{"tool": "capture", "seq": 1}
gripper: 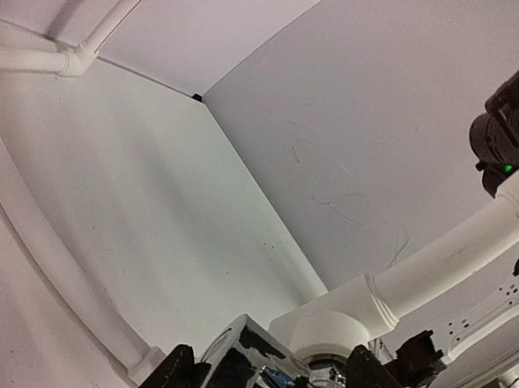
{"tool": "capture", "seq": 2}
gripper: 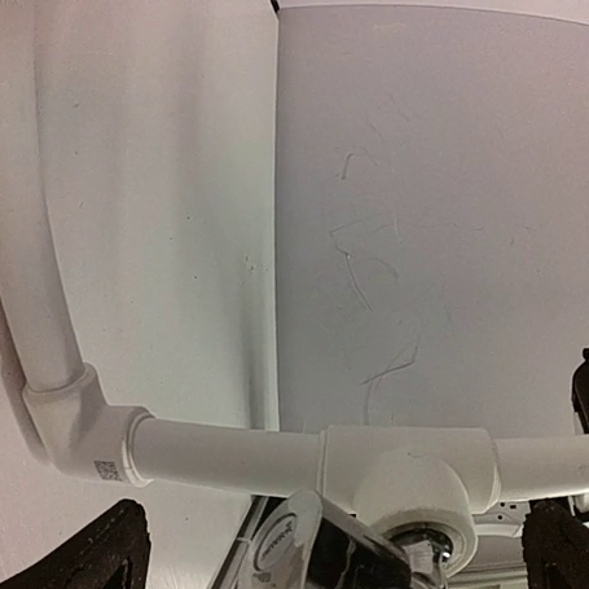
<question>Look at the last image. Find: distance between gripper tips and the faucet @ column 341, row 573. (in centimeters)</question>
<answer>roughly 1.2 centimetres</answer>
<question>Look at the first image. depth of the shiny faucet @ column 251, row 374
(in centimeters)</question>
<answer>roughly 8.7 centimetres</answer>
